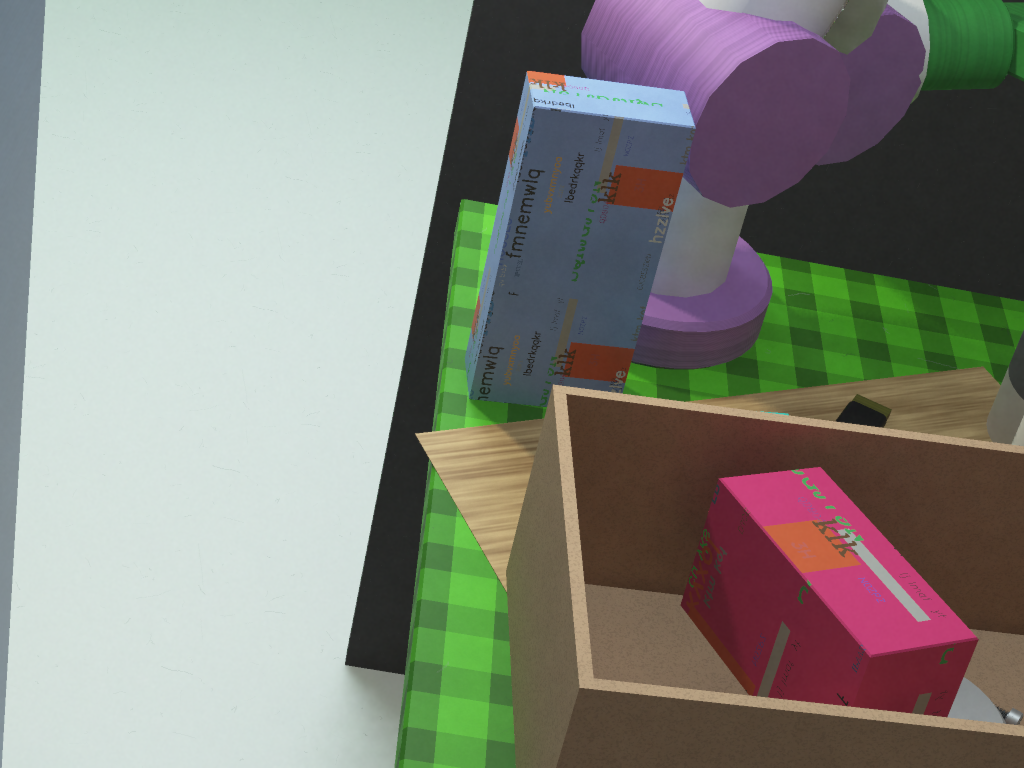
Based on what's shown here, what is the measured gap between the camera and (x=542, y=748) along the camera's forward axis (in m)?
0.855

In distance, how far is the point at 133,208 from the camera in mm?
2376

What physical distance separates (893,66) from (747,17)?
0.663ft

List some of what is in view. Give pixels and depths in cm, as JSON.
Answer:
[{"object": "box", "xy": [576, 236], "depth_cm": 107.2}]

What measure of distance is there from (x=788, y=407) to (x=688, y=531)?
20.7 cm

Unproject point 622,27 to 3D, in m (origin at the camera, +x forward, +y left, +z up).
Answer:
(1.135, -0.062, 0.201)

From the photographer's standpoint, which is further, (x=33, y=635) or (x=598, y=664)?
(x=33, y=635)

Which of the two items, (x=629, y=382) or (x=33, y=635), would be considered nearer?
(x=629, y=382)

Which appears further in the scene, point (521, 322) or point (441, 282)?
point (441, 282)

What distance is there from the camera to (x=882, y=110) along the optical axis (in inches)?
50.59

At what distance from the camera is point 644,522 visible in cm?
99.8

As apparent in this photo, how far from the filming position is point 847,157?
1296 millimetres

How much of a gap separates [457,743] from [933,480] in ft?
0.882

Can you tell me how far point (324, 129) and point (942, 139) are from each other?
1254 millimetres

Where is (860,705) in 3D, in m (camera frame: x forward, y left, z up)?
(0.854, -0.148, -0.137)

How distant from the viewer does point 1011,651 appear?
1042 mm

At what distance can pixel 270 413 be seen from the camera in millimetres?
2114

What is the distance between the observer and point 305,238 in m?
2.394
